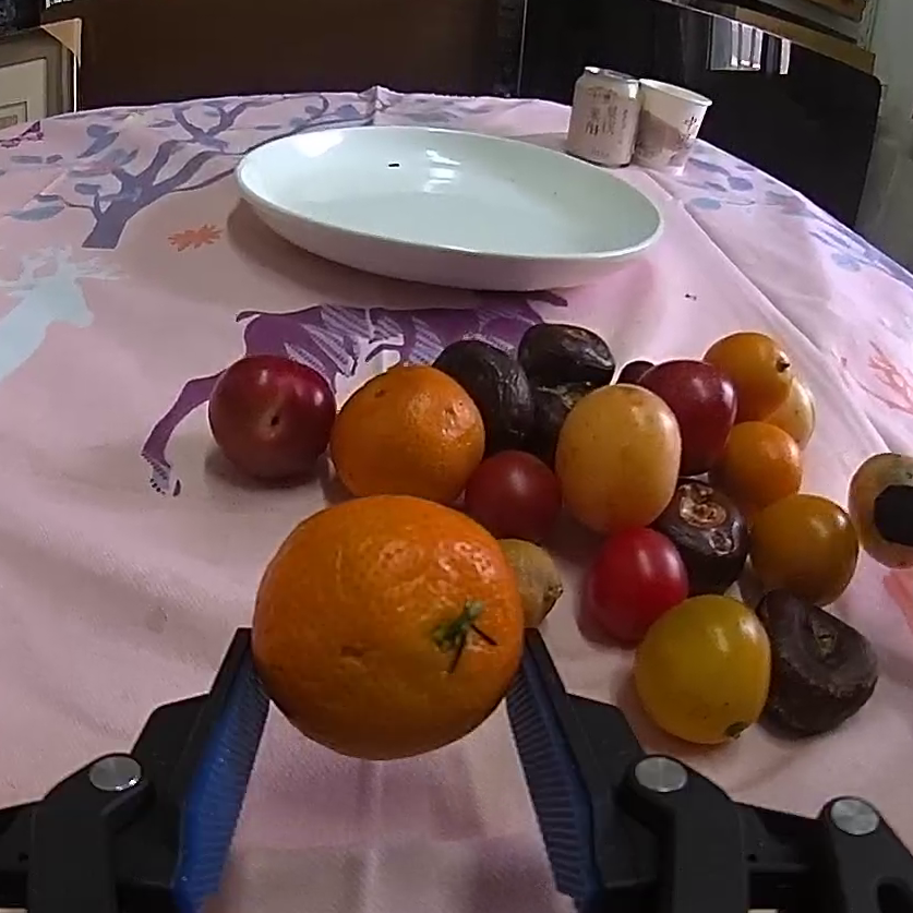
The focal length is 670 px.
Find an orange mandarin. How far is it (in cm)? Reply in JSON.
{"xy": [387, 626], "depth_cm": 9.5}
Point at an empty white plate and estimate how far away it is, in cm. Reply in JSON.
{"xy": [451, 212], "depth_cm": 40.0}
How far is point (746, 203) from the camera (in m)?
0.50
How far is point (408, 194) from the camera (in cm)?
41.9
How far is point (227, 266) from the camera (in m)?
0.33
